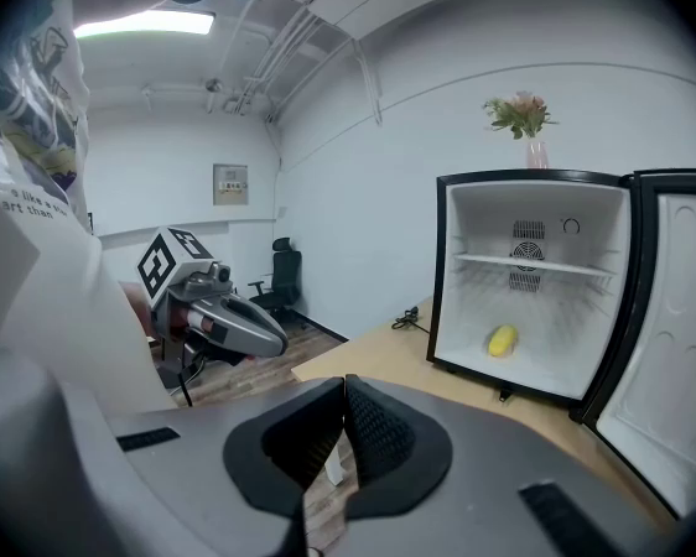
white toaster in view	false
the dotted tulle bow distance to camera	no dotted tulle bow in this image
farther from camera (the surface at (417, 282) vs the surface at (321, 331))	the surface at (321, 331)
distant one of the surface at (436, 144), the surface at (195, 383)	the surface at (195, 383)
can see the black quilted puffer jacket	false
